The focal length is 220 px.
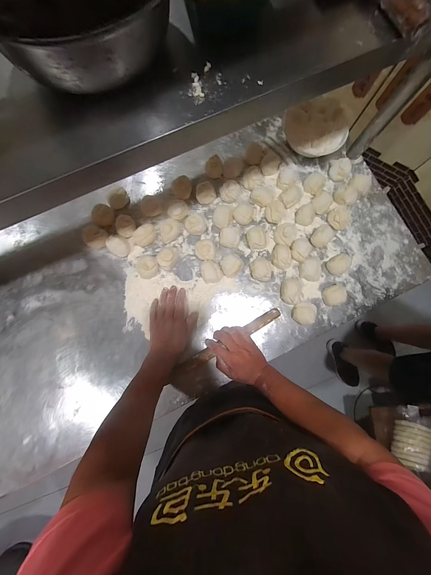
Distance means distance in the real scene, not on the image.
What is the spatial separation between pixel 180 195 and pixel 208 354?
0.398 m

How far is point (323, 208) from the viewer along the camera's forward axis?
57.6 cm

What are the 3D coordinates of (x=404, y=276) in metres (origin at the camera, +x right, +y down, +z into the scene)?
(0.486, -0.029, 0.564)

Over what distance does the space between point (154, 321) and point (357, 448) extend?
0.414 meters

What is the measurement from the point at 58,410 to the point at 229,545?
0.473 m

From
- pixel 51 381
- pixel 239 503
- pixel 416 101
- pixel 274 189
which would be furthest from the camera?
pixel 416 101

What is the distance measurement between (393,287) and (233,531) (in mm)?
605

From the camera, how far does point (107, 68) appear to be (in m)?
0.237

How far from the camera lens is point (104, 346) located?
51.9 cm

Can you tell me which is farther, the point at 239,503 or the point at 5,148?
the point at 5,148

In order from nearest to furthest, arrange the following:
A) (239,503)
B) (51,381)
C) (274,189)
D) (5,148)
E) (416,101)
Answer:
(239,503), (5,148), (51,381), (274,189), (416,101)

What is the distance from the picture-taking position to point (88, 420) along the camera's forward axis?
0.492m

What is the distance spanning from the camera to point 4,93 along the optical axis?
0.277 meters

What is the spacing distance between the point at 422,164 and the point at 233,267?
3.935ft

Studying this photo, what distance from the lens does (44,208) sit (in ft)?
1.007

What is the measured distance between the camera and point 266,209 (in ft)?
1.870

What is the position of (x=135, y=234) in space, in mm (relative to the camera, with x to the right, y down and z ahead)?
(-197, -131, 541)

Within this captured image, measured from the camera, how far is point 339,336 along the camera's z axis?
1258mm

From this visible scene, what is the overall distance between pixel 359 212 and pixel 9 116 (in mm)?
719

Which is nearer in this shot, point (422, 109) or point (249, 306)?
point (249, 306)

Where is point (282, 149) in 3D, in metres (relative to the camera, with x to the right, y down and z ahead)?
(0.185, -0.380, 0.605)

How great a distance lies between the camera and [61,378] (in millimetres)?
499

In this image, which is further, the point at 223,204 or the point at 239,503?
the point at 223,204
